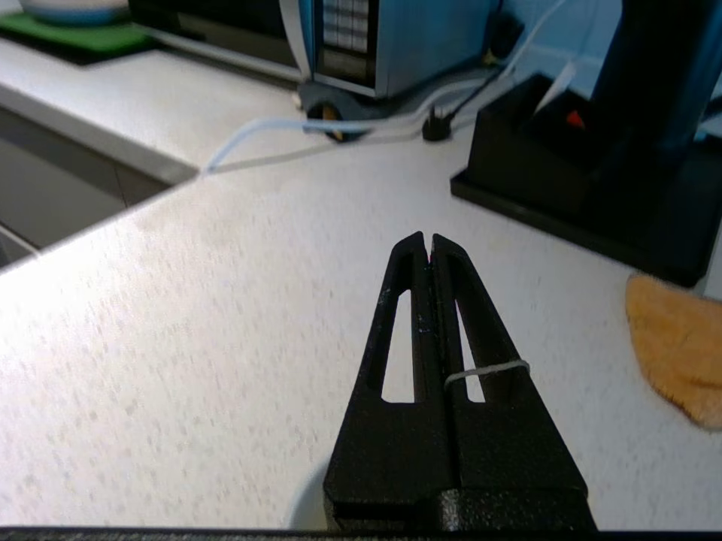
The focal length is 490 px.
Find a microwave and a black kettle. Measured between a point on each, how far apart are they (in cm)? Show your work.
Microwave: pixel (363, 46), depth ≈ 58.9 cm
Black kettle: pixel (674, 38), depth ≈ 50.7 cm
Difference in the image plane ≈ 33.0 cm
Depth difference = 58.9 - 50.7 = 8.2 cm
Straight-line distance = √(difference in the image plane² + depth difference²) = √(33.0² + 8.2²) = 34.0 cm
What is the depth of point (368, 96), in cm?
63.2
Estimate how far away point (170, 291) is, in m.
0.370
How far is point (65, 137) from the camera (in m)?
0.716
